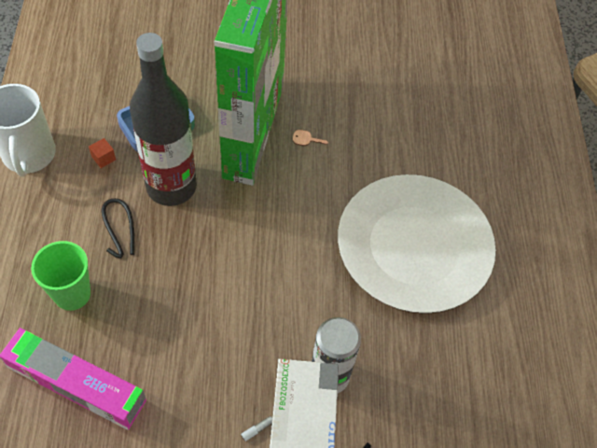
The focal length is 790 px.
Range to the box @ (248, 82)?
It's roughly 99.9 centimeters from the lens.
Estimate the distance from the camera to the cup @ (62, 272).
Around 107.9 centimeters.
How far is the block @ (102, 153) from where the picture was taken?
118.0 centimeters.
Estimate how far from the lens the plate @ (416, 243) is.
115.5 centimeters from the camera.
Distance, the box @ (248, 82) to the spot at pixel (345, 260)?
About 28.9 centimeters apart.
Say the depth of the spot at pixel (482, 160).
It's roughly 124.4 centimeters from the lens.
For this image, determine the depth of the spot at pixel (335, 371).
Roughly 73.4 centimeters from the viewpoint.
